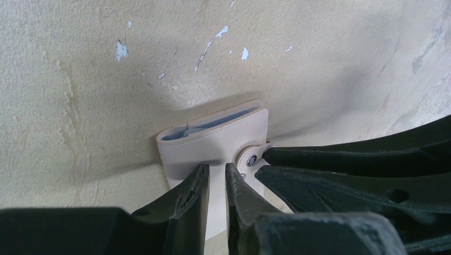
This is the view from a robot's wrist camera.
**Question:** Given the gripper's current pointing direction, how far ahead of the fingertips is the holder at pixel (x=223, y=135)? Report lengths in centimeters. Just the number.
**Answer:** 1.3

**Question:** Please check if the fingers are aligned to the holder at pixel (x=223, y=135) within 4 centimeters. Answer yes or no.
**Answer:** Yes.

